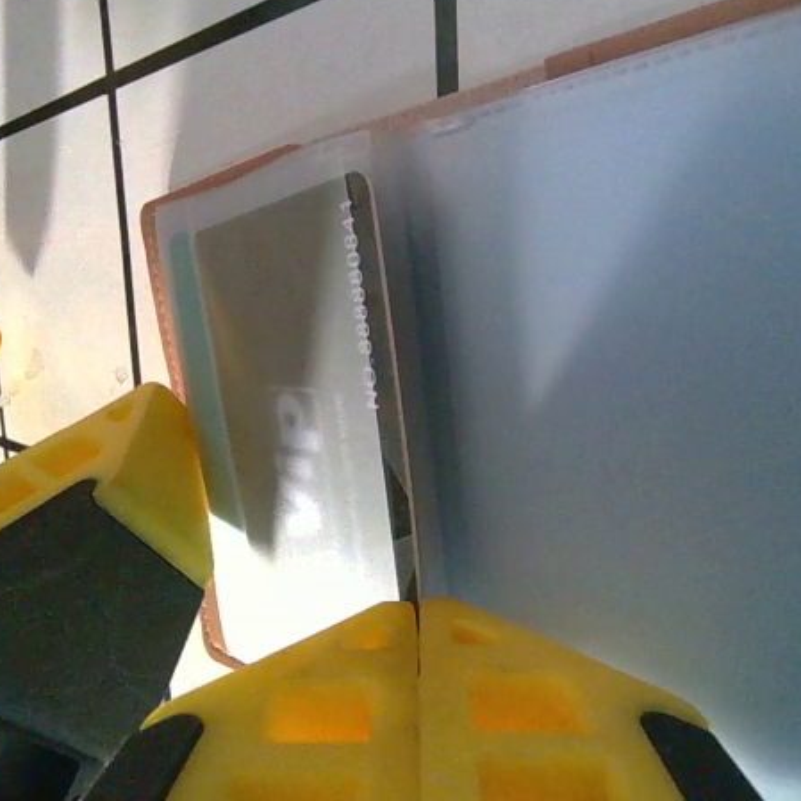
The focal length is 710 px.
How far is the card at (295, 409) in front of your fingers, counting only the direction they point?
3.9 centimeters
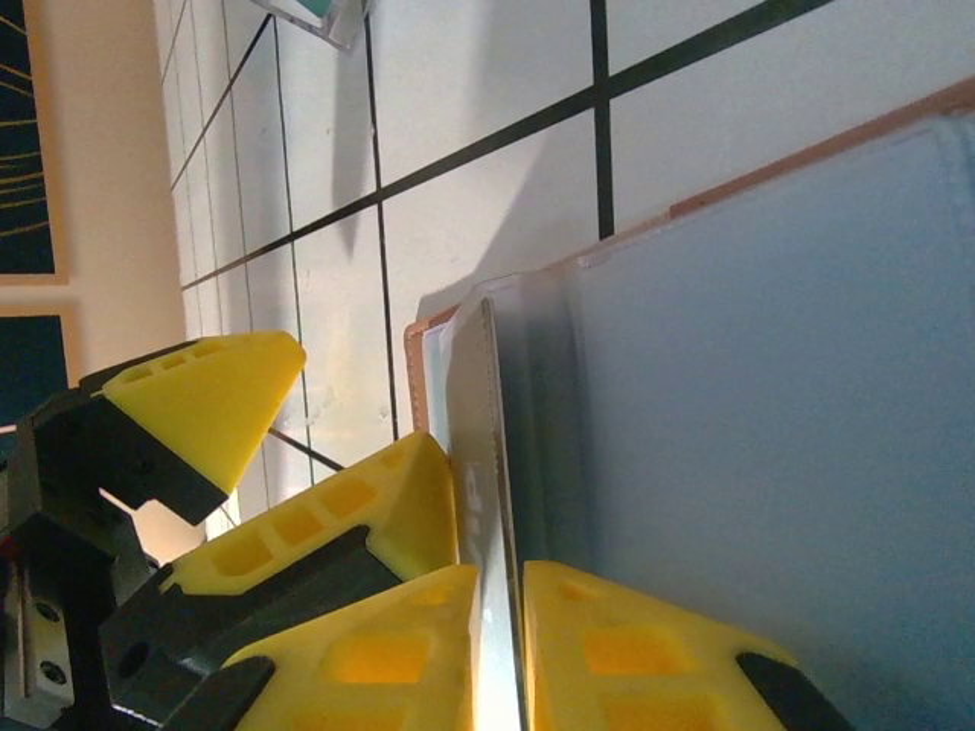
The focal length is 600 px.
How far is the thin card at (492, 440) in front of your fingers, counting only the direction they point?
2.4 centimeters
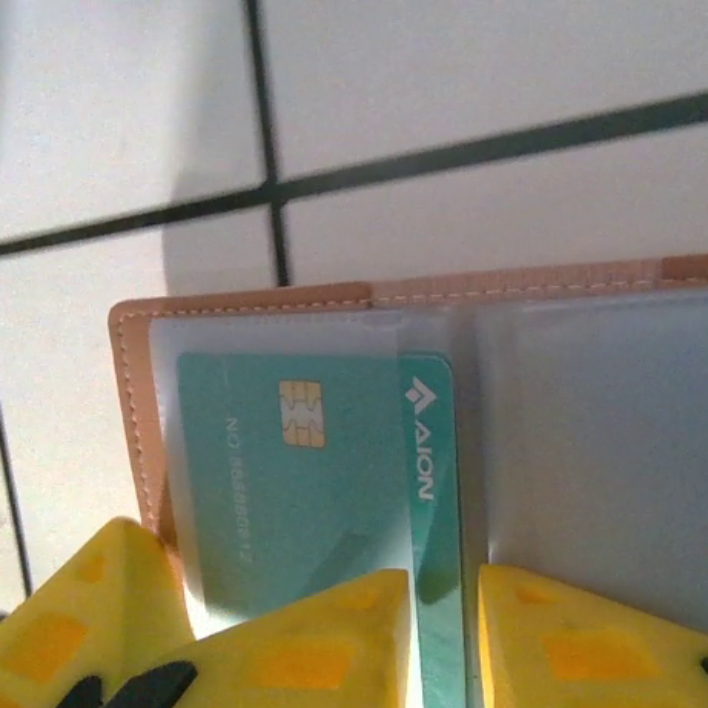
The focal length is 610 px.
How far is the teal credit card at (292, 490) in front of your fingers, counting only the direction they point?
1.5 centimeters
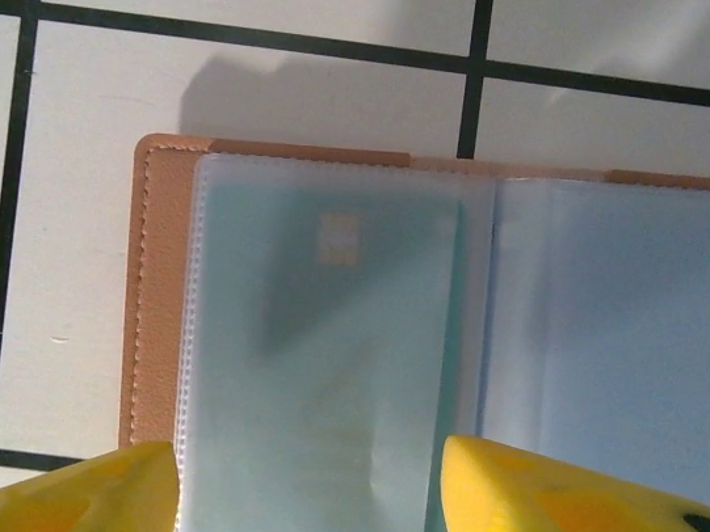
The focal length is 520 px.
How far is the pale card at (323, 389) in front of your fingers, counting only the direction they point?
1.7 centimeters
